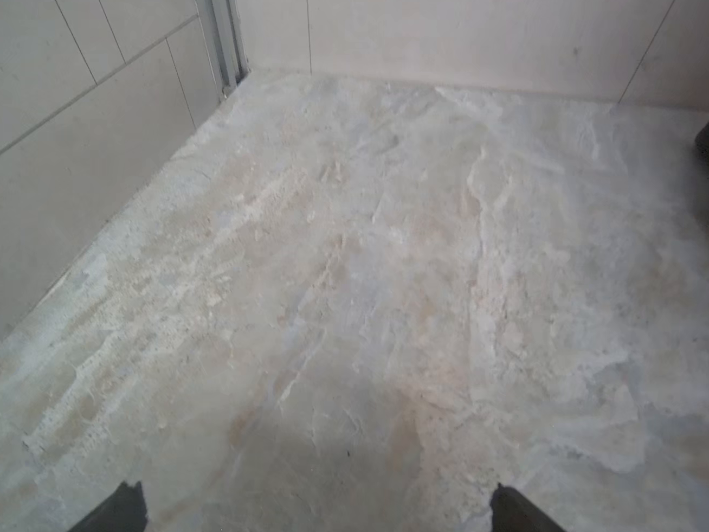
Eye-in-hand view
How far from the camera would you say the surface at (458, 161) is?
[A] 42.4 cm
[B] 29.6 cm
B
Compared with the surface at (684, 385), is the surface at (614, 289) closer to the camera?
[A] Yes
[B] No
B
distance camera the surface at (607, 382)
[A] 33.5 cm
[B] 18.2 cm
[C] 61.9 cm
B
